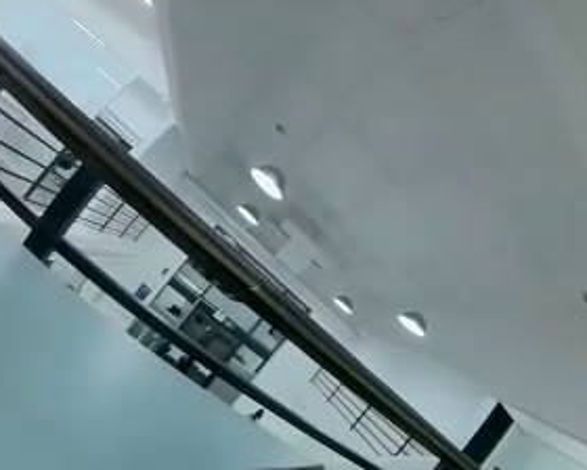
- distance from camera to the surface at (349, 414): 5.11 m.
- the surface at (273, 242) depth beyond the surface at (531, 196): 4.07 m.
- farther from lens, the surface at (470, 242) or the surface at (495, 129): The surface at (470, 242).
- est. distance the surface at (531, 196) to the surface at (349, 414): 4.69 m.
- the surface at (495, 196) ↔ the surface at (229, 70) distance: 3.24 m.
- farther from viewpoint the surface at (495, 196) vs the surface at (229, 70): The surface at (229, 70).
